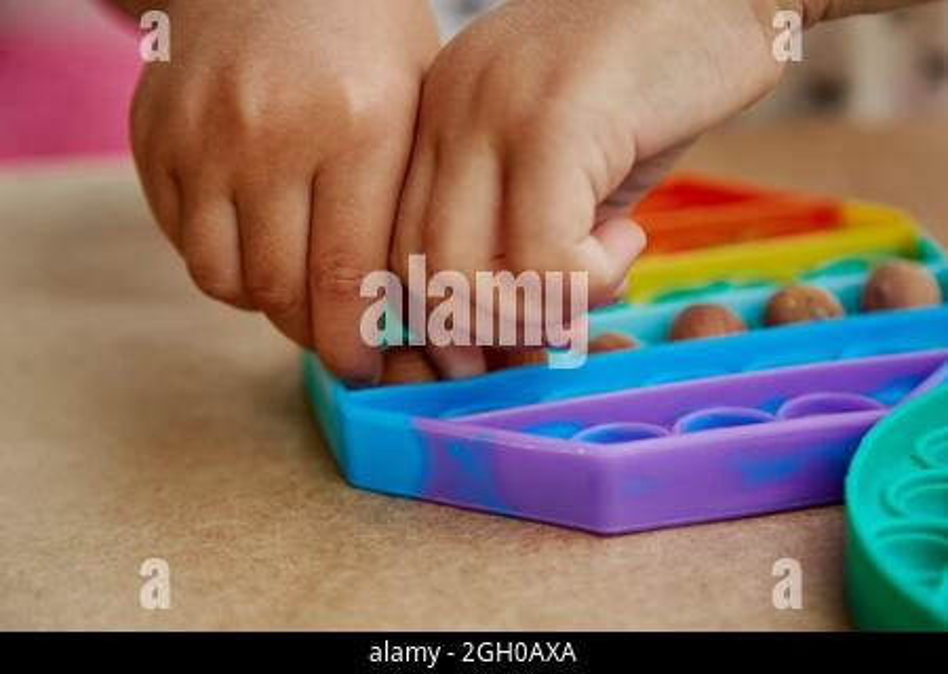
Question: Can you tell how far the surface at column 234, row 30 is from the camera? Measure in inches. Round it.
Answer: 15

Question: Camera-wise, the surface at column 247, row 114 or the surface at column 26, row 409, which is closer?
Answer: surface at column 247, row 114

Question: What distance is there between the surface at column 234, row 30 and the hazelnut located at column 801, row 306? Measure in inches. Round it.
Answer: 5

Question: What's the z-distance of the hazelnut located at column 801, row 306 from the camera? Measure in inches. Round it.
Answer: 16

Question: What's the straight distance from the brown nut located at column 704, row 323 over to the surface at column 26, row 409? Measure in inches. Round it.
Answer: 5

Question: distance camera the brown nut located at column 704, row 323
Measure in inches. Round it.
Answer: 16

